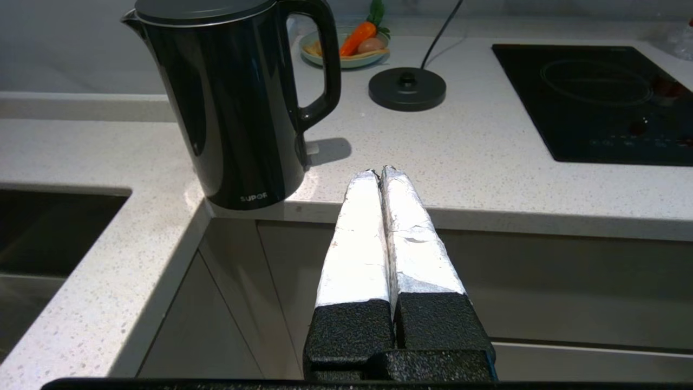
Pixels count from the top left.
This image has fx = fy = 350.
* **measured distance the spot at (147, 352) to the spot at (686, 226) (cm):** 64.8
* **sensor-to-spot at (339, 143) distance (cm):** 54.1
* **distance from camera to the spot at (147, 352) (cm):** 35.5
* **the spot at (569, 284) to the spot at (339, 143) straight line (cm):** 42.7
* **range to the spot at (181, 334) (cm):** 44.4
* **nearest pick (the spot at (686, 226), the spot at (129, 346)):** spot at (129, 346)
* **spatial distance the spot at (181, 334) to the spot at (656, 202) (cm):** 63.5
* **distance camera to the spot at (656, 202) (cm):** 44.4
